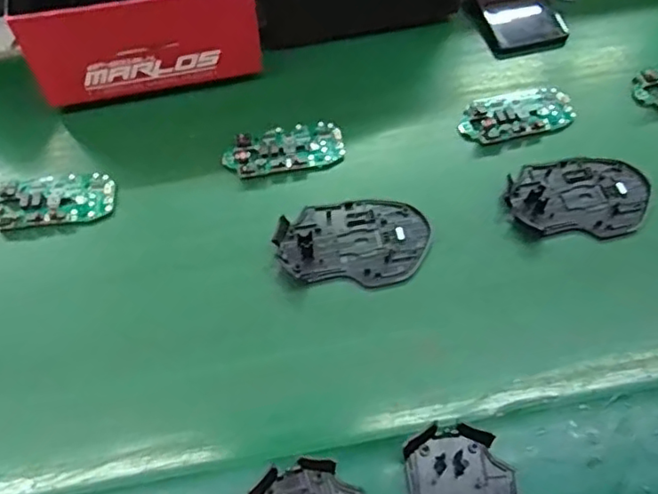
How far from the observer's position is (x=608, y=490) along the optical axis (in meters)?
0.371

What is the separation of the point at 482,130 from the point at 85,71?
13.11 inches

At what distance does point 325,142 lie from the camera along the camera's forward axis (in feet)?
1.677

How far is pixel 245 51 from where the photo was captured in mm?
522

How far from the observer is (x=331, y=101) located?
1.795ft

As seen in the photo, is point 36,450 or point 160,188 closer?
point 36,450

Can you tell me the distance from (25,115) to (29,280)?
16.2 cm

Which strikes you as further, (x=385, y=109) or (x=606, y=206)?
(x=385, y=109)

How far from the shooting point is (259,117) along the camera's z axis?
0.533m

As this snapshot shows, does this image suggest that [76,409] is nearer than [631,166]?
Yes

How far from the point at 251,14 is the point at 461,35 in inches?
8.21

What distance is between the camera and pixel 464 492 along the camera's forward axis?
0.368 meters

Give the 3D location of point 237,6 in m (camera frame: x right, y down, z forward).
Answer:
(-0.072, -0.190, 0.480)

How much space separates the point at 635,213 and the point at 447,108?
0.177 m

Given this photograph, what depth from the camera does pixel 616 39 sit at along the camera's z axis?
57.7 cm

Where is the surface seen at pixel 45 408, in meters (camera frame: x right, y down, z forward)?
(-0.205, 0.117, 0.439)

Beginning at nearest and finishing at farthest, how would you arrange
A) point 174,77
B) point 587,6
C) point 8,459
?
point 8,459 < point 174,77 < point 587,6

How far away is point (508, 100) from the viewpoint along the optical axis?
1.749 ft

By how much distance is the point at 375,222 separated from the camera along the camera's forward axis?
1.550ft

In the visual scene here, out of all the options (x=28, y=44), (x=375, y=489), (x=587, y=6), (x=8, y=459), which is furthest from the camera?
(x=587, y=6)

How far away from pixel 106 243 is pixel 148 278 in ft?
0.152

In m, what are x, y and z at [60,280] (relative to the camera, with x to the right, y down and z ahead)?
(-0.206, 0.026, 0.466)

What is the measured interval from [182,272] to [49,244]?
4.24 inches
